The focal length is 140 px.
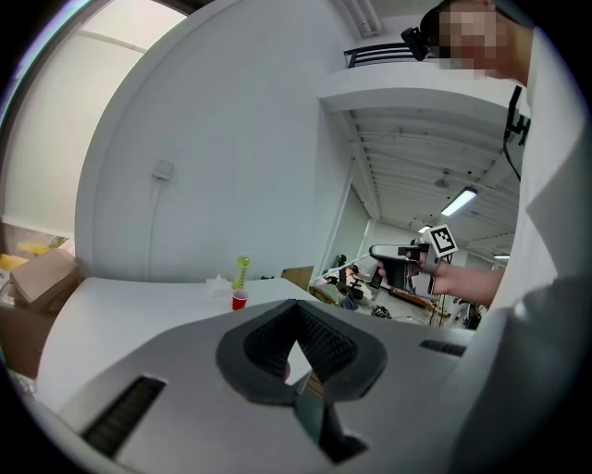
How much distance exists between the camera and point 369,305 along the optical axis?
2.945 meters

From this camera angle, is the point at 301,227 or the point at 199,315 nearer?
the point at 199,315

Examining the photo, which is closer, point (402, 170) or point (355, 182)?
point (402, 170)

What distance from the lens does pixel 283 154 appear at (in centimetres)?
91.6

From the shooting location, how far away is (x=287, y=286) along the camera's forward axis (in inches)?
35.94

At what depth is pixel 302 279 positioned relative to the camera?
5.374 feet

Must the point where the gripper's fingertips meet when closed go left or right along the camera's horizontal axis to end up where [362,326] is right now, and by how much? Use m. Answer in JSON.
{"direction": "right", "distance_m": 0.030}

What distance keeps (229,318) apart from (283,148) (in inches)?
42.04

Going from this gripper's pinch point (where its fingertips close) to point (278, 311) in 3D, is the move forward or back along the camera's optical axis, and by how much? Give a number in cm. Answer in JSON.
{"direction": "back", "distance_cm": 1.9}

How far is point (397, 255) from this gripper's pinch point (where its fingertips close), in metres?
0.253

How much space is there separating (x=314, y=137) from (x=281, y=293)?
131.9 centimetres

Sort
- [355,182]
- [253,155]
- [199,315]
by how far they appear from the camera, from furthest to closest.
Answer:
1. [355,182]
2. [253,155]
3. [199,315]

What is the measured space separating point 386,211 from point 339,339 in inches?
219.17

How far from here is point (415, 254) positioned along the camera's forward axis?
24.3cm

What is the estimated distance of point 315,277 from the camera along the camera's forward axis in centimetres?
199.6

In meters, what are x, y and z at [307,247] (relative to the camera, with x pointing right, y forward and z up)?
(0.114, 1.564, -0.131)

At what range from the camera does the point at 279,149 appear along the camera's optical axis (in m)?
0.878

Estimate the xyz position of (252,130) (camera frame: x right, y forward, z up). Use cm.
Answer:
(-25.8, 67.9, 61.1)

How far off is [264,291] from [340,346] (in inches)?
30.60

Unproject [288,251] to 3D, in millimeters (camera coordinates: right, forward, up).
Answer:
(-87, 1288, -143)

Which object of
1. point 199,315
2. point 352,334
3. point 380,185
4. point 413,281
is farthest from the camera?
point 380,185

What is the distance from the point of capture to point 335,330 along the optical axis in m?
0.068

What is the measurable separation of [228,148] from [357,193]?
10.465 feet

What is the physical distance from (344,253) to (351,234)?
1.834ft

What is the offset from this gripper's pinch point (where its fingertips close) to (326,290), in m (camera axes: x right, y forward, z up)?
(0.351, 1.506, -0.607)

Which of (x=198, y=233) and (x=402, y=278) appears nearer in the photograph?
(x=402, y=278)

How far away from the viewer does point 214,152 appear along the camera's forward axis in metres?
0.569
